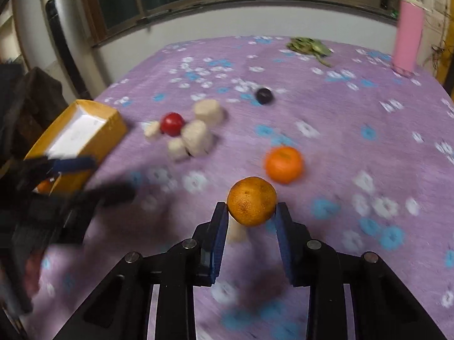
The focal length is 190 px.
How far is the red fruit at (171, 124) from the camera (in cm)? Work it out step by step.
True size ≈ 2.9 cm
Edges: (167, 134), (177, 113)
Size in pixels = √((177 − 167)² + (134 − 113)²) = 23 px
Distance = focal length × true size / size in pixels = 190 × 2.9 / 23 = 24.0 cm
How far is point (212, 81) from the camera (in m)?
0.327
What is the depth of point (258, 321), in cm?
10.0
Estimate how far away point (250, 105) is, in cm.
25.8
